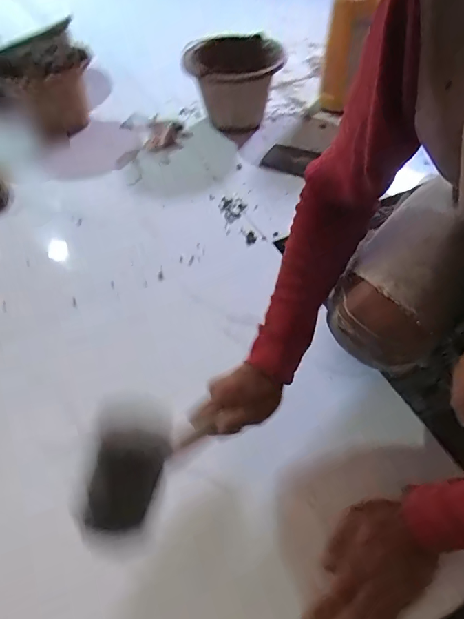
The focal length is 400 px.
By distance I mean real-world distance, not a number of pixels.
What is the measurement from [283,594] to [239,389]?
0.894ft

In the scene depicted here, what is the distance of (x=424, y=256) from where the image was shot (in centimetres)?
42.6

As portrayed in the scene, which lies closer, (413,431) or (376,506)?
(376,506)

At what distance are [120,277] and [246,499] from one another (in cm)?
44.0

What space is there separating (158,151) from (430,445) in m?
0.870

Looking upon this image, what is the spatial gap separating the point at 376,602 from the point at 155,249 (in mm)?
634

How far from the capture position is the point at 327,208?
1.366 feet

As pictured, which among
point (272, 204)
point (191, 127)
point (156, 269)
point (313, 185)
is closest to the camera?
point (313, 185)

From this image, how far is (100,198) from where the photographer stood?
883mm

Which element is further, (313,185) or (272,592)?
(272,592)

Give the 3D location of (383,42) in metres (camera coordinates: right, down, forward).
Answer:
(0.099, -0.173, 0.257)

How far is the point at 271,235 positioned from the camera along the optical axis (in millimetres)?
806

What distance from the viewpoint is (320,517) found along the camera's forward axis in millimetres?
536

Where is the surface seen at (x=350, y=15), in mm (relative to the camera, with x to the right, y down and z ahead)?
(272, -676, 910)

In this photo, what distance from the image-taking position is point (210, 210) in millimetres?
866

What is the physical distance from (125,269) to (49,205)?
0.886ft

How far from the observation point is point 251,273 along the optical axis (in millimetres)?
769

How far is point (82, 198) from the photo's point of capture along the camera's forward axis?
87.7cm

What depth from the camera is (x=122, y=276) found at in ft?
2.425

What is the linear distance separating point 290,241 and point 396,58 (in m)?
0.233

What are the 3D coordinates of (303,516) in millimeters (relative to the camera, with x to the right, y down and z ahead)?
(97, 281, 538)

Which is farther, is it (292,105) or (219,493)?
(292,105)

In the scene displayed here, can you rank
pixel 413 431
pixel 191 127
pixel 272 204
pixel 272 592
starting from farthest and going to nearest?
pixel 191 127
pixel 272 204
pixel 413 431
pixel 272 592
